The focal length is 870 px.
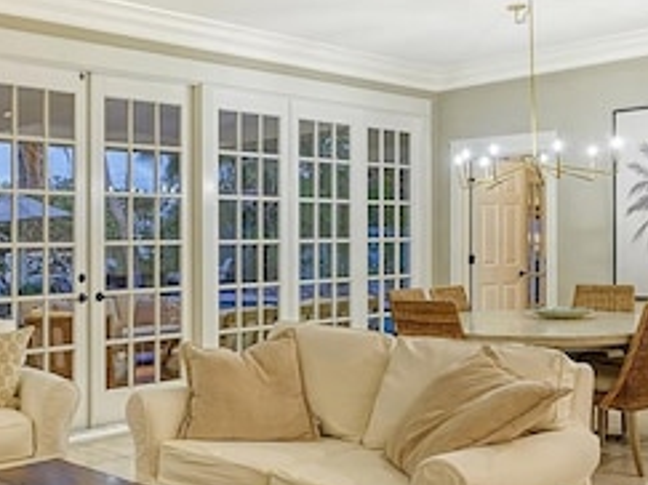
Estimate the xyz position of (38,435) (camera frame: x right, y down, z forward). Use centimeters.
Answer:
(-124, 85, 365)

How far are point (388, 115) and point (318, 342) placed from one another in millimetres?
4094

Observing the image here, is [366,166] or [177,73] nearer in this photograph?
[177,73]

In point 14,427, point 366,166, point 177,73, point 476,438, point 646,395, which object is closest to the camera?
point 476,438

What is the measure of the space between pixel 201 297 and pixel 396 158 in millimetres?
2465

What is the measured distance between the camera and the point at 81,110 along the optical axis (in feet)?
16.6

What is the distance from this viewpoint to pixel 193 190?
5787 millimetres

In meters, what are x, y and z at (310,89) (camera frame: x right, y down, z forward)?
(-0.13, -1.15, 6.64)

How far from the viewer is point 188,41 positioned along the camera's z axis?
564 cm

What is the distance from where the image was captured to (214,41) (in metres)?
5.83

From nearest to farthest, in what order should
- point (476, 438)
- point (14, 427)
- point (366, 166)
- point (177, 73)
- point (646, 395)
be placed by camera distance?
point (476, 438), point (14, 427), point (646, 395), point (177, 73), point (366, 166)

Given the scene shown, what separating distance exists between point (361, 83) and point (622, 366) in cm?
330

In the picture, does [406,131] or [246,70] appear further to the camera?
[406,131]

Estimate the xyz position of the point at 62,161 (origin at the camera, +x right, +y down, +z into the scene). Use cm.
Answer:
(-155, -48, 498)

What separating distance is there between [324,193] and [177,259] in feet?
5.04

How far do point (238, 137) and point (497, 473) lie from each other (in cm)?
391

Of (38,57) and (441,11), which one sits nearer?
(38,57)

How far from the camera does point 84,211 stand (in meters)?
5.08

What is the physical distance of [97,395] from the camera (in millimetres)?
5161

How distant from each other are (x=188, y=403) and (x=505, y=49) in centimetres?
462

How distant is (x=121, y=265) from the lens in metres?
5.34

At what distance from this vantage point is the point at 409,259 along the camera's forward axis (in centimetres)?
768

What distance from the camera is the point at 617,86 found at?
22.8ft
